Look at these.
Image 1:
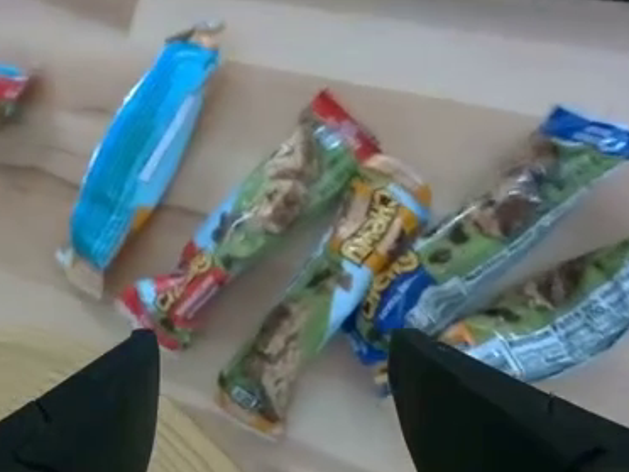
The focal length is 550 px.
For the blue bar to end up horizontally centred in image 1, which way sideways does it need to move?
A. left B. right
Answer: B
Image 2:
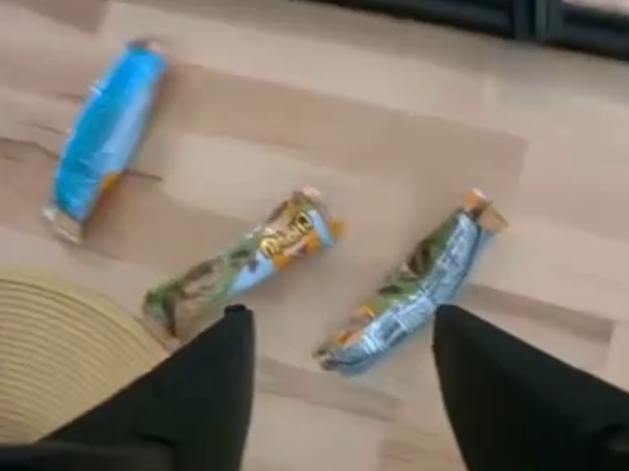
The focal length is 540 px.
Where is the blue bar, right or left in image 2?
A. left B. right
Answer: A
